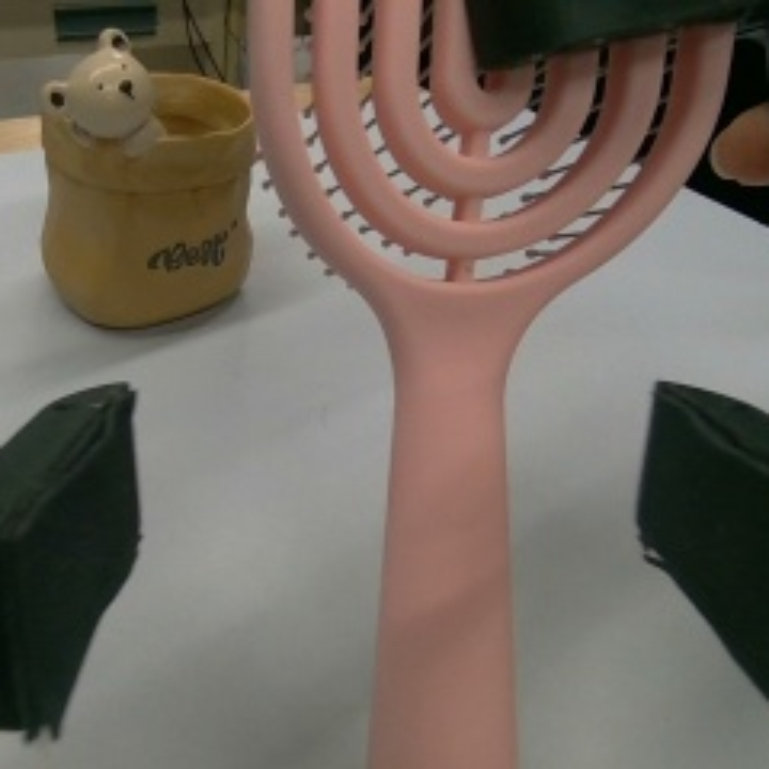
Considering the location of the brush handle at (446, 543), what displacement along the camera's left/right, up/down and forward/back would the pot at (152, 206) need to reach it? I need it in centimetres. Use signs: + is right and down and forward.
[7.8, 8.8, -13.5]

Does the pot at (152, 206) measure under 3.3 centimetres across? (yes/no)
No

